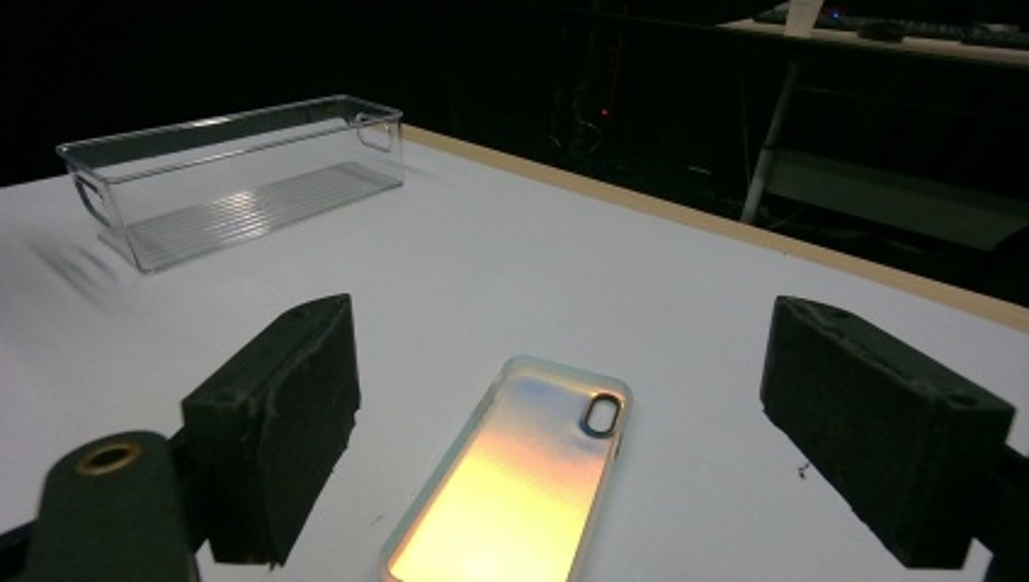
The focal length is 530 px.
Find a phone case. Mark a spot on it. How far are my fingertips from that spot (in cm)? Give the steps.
Where the fingertips would meet: at (555, 320), depth ≈ 11.2 cm
Phone case: at (518, 486), depth ≈ 24.2 cm
Ahead = object depth − fingertip depth = 24.2 − 11.2 = 13.0 cm
Right of the fingertips ≈ -0.7 cm
Down from the fingertips ≈ 8.4 cm
Straight-line distance = √(ahead² + right² + down²) = √(13.0² + (-0.7)² + 8.4²) = 15.5 cm
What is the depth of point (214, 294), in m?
0.361
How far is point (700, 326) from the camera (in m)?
0.355
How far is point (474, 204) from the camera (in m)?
0.507
